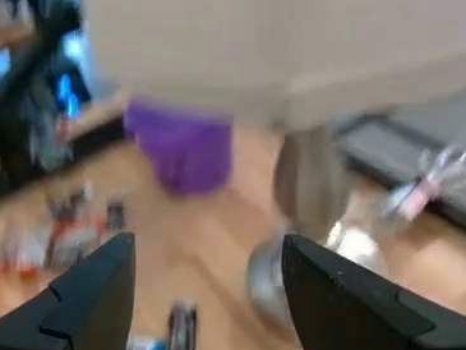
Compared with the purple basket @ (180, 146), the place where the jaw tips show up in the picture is lower.
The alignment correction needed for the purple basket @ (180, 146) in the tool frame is 0.5 inches left and 2.9 inches down.
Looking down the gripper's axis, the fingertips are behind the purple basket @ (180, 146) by 15.4 inches.
